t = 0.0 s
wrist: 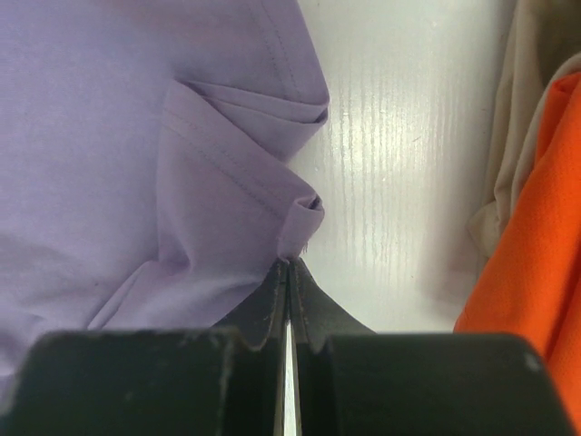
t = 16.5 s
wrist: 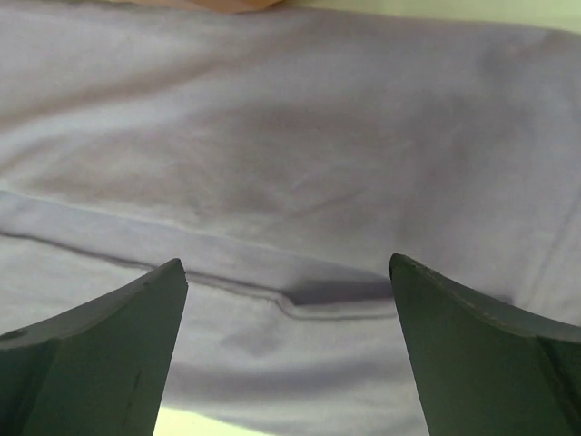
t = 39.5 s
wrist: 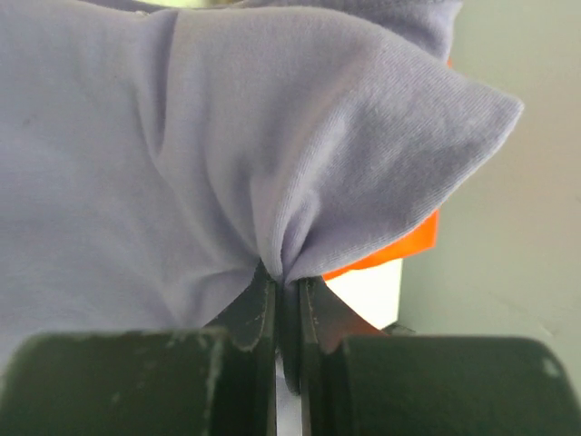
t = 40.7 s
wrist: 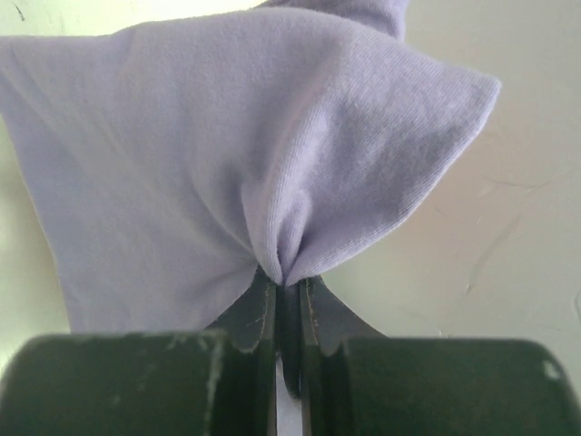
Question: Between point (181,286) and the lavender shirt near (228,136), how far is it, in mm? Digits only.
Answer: 74

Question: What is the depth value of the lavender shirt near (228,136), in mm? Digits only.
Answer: 131

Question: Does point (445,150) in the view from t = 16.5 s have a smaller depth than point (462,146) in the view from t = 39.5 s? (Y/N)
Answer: N

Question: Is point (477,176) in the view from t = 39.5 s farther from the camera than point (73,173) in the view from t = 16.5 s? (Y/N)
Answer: Y

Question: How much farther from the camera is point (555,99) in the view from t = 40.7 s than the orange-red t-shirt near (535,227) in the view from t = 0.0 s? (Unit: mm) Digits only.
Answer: 194

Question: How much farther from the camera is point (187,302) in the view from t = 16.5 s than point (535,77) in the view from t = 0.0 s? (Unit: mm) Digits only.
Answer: 75

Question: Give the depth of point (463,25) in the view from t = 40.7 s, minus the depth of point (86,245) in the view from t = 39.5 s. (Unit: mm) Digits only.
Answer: 180

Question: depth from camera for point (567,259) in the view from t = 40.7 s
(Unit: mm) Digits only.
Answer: 327

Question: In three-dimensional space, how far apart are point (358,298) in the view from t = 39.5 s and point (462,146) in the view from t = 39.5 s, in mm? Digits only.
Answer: 387

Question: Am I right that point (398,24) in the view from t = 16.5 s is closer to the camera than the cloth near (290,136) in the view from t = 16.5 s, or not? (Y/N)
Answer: Y

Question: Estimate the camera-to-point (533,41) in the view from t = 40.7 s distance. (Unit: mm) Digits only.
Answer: 324

